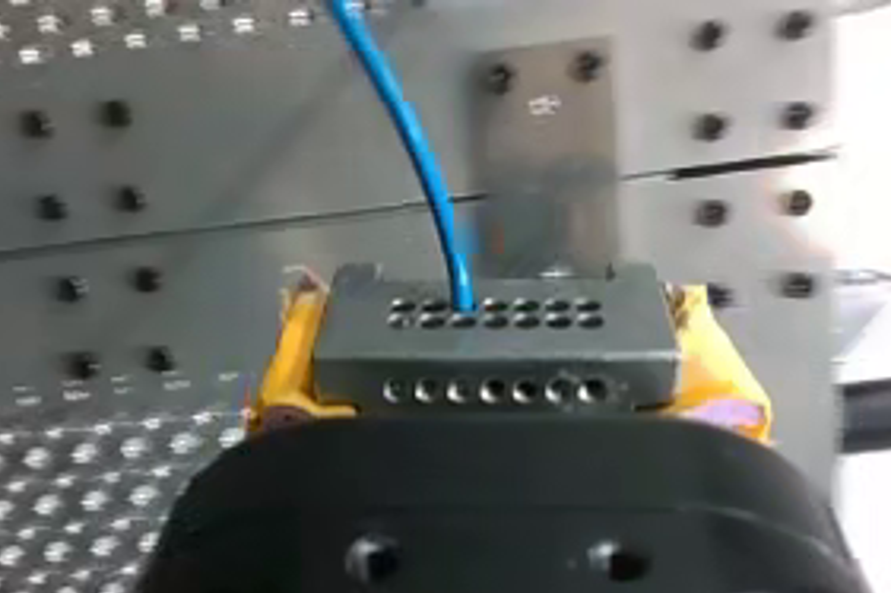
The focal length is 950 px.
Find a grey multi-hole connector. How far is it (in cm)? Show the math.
Location: (562, 347)
Opposite edges: (318, 337), (673, 337)
Span in pixels = 673 - 318 = 355 px
True span ≈ 4.3 cm
Depth = focal length × true span / span in pixels = 950 × 4.3 / 355 = 11.5 cm
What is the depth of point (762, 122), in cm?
33.7
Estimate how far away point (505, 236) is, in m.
0.350
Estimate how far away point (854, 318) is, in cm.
36.6
